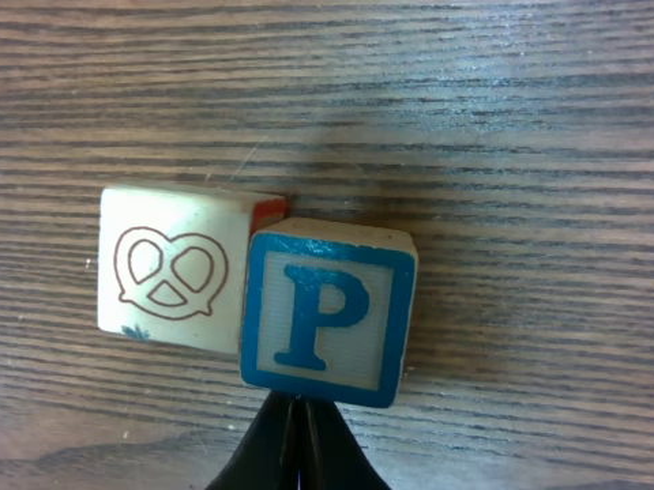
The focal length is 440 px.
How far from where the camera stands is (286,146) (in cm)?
10.6

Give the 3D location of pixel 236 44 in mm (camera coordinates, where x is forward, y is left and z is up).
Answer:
(104, 22, 48)

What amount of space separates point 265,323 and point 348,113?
2.09 inches

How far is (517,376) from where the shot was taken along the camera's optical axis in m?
0.106

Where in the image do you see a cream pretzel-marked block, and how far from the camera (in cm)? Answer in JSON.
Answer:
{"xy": [172, 267], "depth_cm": 8.1}

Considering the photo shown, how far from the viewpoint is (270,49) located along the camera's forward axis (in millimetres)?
103

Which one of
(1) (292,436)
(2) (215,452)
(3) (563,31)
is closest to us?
(1) (292,436)

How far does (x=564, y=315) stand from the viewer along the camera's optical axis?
103 mm

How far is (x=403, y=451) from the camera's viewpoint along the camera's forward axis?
0.369 feet

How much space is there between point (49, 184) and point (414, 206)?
0.318ft

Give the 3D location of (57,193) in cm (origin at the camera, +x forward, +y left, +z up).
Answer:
(11.5, 7.4, 1.4)

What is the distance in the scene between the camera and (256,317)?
7.9 cm

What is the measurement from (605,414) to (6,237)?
0.161 m

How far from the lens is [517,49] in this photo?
97 mm

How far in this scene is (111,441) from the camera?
123 mm

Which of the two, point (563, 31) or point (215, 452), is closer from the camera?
point (563, 31)

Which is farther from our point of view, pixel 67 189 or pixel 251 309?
pixel 67 189
